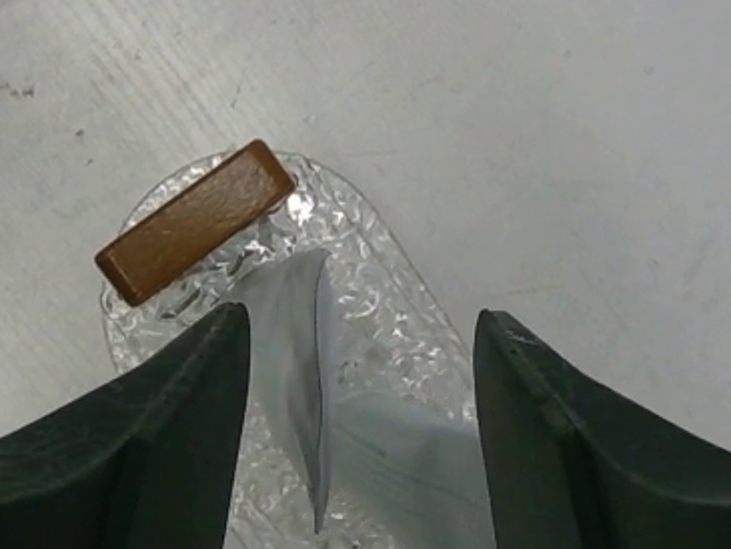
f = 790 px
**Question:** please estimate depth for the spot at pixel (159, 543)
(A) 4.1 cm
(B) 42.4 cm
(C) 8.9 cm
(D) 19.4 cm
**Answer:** C

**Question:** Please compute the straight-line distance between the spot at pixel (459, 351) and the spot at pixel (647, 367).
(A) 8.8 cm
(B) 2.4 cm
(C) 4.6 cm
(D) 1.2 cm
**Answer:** A

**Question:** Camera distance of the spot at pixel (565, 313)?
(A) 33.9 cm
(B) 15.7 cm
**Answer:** A

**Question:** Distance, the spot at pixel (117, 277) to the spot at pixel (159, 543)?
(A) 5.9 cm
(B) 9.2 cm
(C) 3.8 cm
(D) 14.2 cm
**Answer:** D

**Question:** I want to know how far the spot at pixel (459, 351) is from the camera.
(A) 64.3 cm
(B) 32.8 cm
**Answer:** B

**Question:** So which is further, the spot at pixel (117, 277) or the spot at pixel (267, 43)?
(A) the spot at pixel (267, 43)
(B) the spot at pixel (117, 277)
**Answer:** A

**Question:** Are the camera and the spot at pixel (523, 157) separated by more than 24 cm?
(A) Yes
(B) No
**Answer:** A

